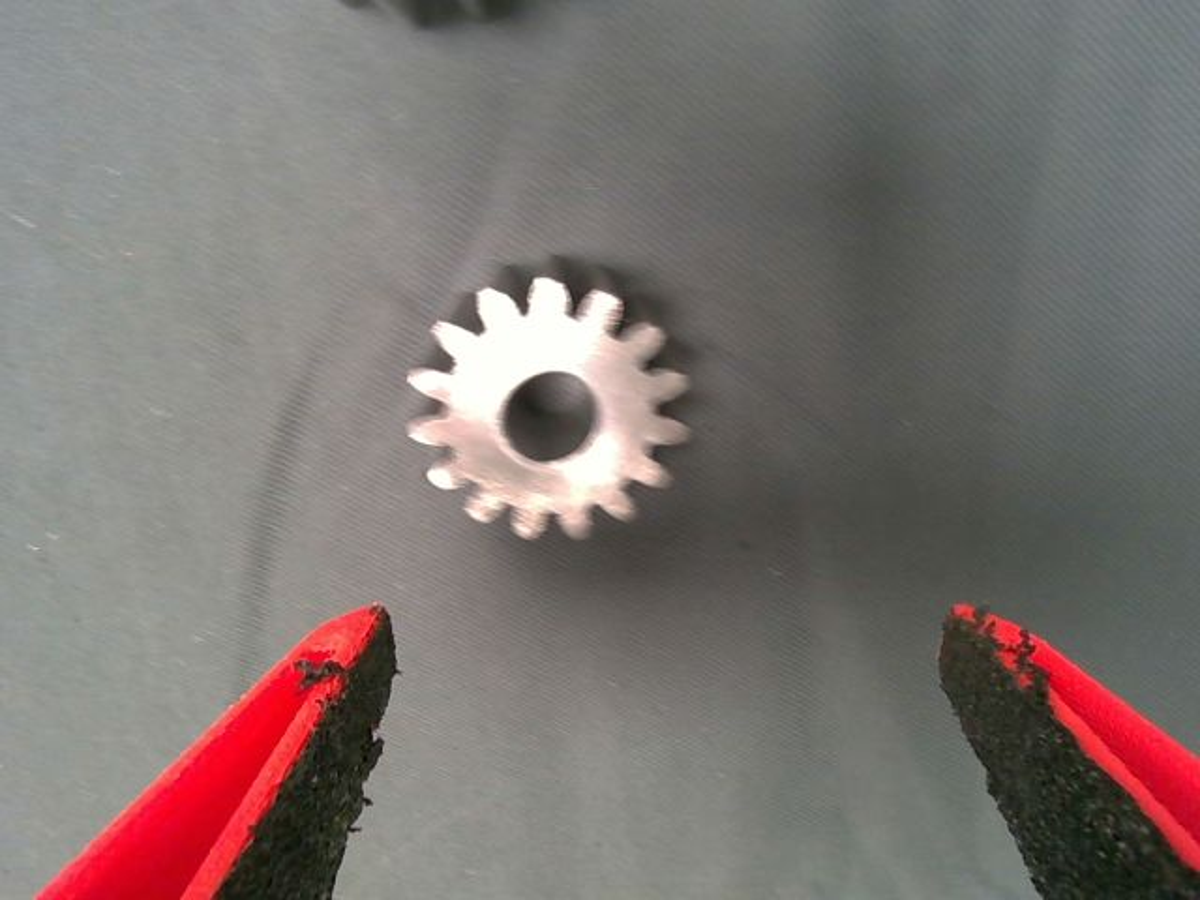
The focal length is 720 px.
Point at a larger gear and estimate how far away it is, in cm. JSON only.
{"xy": [518, 347], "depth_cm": 10.5}
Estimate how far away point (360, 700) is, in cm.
8.4
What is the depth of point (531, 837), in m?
0.175
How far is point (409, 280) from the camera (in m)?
0.124
